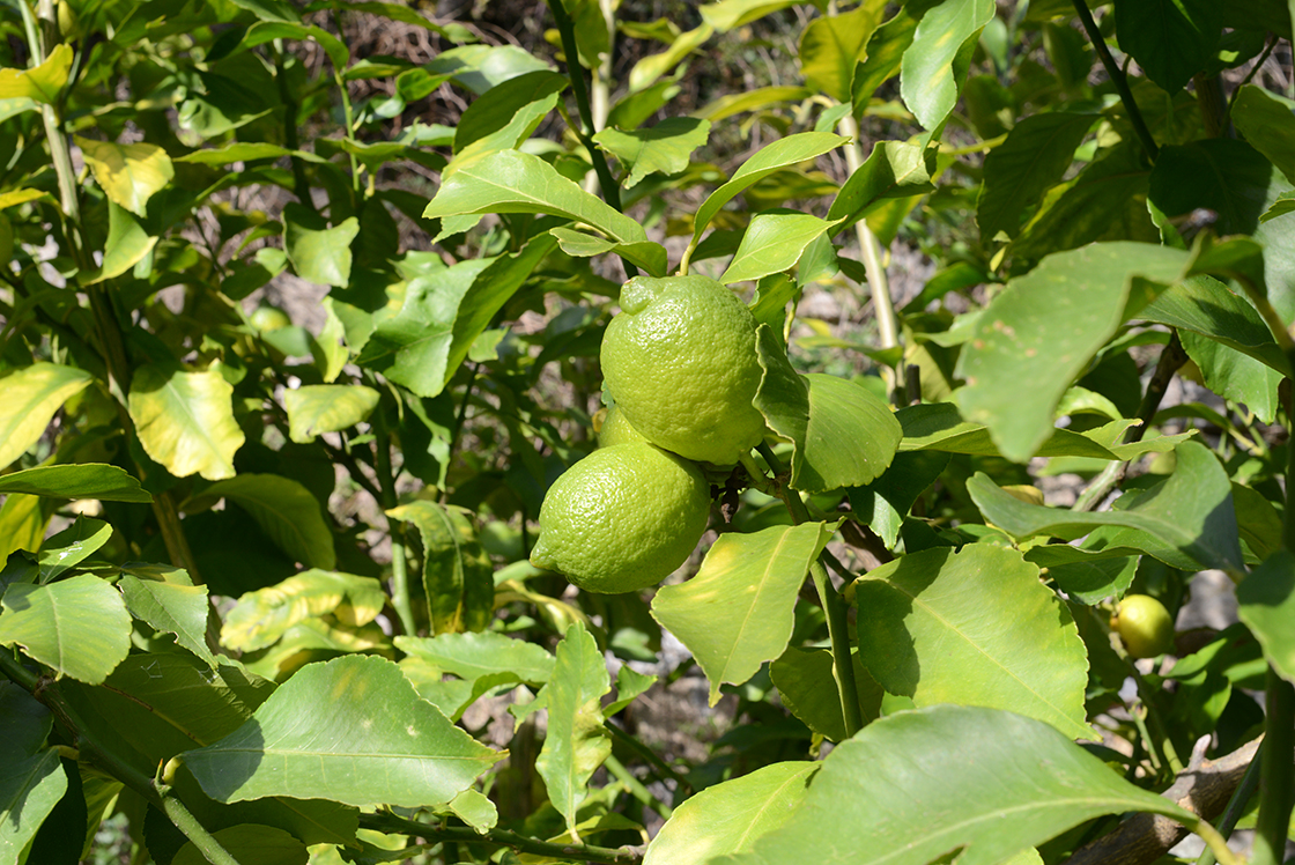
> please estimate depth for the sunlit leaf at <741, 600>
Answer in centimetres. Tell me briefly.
Along the camera's viewing axis, the sunlit leaf at <741, 600> is 40.2 centimetres out.
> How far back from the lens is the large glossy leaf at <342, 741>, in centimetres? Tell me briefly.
Along the camera's viewing axis, the large glossy leaf at <342, 741> is 45.6 centimetres out.
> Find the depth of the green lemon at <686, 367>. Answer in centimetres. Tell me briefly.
The depth of the green lemon at <686, 367> is 42.4 centimetres.
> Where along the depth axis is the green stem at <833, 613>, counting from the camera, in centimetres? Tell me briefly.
From the viewpoint of this photo, the green stem at <833, 613> is 45.8 centimetres away.
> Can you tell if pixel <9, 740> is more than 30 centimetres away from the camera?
yes
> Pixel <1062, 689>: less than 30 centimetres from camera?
no
